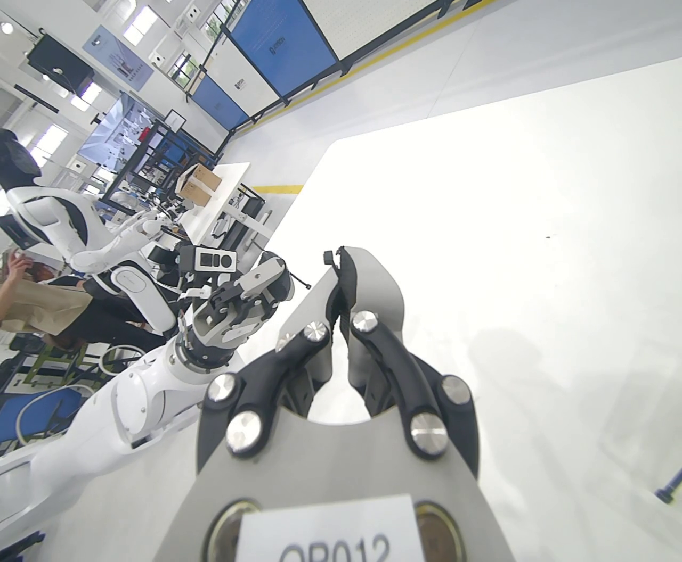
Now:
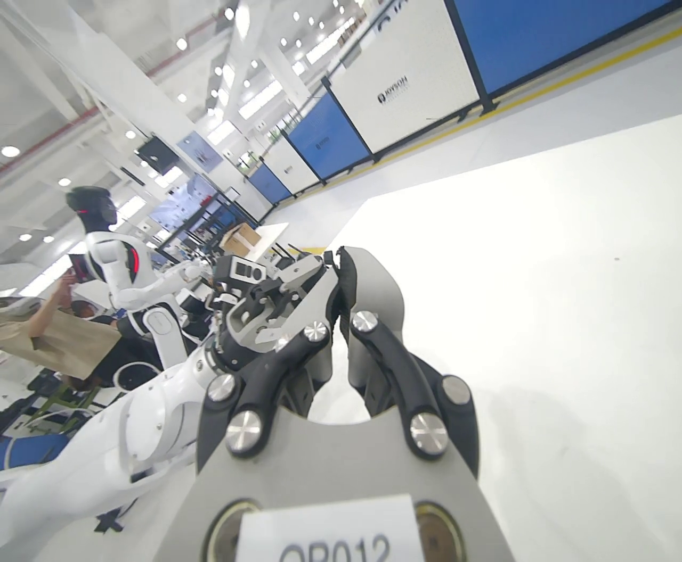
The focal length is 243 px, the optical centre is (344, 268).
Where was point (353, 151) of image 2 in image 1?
[316, 58]
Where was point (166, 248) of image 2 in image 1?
[112, 195]
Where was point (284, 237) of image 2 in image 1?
[248, 176]
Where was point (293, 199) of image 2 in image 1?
[252, 123]
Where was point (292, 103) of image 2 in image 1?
out of view
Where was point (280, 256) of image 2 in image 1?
[247, 196]
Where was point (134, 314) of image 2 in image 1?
[99, 275]
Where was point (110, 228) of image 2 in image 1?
[34, 181]
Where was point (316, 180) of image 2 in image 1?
[276, 97]
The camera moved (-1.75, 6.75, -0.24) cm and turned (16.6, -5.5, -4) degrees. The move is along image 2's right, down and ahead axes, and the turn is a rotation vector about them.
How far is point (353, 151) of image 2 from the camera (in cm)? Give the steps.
Match in image 1: (316, 58)
Lens distortion: small
Corrected for the turn = (316, 58) rotated by (-16.6, 5.5, 4) degrees = (352, 159)
Parallax in y = 159 − 151 = 8 px, too small to triangulate
Depth ≈ 306.9 cm
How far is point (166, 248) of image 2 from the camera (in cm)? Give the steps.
Match in image 1: (112, 195)
Lens distortion: too large to triangulate
Depth ≈ 232.2 cm
